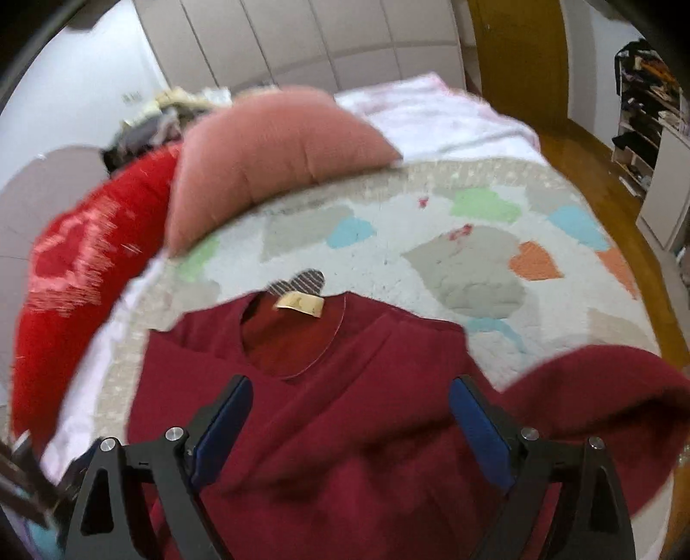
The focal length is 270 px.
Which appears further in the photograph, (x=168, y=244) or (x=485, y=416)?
(x=168, y=244)

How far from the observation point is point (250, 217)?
0.386 metres

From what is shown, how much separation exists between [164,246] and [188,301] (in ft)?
0.803

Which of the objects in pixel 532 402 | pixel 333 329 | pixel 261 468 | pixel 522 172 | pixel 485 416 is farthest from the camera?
pixel 522 172

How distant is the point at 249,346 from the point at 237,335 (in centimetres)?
1.9

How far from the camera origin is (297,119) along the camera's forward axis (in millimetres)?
331

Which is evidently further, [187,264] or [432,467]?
[187,264]

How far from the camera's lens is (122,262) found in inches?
15.15

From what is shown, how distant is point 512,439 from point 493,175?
1.298 ft

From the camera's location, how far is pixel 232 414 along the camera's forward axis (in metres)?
0.087

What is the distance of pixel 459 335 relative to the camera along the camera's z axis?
0.635ft

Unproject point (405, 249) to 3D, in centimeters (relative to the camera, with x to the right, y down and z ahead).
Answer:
(6.3, -6.0, 27.8)

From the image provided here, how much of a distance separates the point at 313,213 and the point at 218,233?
164mm

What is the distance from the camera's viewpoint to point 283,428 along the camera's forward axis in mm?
180

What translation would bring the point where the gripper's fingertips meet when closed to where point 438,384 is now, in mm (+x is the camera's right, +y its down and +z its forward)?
(65, 20, 47)

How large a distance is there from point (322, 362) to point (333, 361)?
0.010 m

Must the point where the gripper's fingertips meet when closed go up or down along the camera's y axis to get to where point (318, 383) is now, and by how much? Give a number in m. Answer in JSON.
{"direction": "down", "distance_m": 0.026}

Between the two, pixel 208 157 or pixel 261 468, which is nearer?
pixel 261 468

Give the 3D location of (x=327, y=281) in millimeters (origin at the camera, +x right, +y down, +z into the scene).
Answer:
(-20, -25, 282)

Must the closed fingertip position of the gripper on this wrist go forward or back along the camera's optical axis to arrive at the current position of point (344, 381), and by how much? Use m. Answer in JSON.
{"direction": "forward", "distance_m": 0.074}

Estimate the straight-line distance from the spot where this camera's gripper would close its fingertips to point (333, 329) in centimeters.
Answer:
11.0

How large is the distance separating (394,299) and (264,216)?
0.253 m

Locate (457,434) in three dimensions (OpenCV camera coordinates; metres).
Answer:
(0.075, 0.087, 0.153)

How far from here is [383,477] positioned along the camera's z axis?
0.473 feet

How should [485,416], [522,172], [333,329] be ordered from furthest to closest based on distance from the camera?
1. [522,172]
2. [333,329]
3. [485,416]

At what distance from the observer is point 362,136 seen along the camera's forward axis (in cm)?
34.0

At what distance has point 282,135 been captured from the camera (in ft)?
1.074
